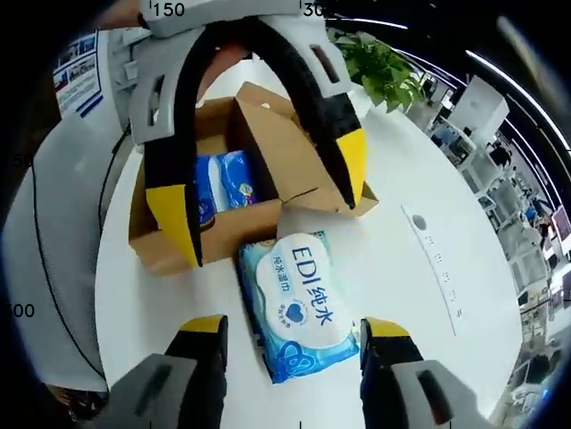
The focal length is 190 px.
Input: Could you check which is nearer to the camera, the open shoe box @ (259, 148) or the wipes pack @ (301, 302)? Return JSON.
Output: {"answer": "wipes pack"}
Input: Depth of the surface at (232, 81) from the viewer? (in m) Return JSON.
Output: {"answer_m": 0.590}
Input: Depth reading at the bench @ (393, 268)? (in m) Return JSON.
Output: {"answer_m": 0.260}
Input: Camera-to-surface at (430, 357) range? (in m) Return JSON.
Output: {"answer_m": 0.187}
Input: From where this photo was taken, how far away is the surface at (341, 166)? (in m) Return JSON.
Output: {"answer_m": 0.097}
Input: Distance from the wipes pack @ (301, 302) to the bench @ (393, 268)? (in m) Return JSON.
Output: {"answer_m": 0.184}
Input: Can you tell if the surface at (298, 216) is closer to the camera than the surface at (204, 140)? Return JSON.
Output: {"answer": true}
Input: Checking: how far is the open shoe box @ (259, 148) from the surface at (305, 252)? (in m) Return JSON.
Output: {"answer_m": 0.135}
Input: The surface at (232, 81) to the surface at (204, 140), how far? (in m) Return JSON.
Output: {"answer_m": 0.531}
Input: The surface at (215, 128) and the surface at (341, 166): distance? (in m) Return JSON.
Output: {"answer_m": 0.350}
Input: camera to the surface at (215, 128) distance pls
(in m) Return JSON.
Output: {"answer_m": 0.329}
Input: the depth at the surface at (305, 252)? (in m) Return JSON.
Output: {"answer_m": 0.177}
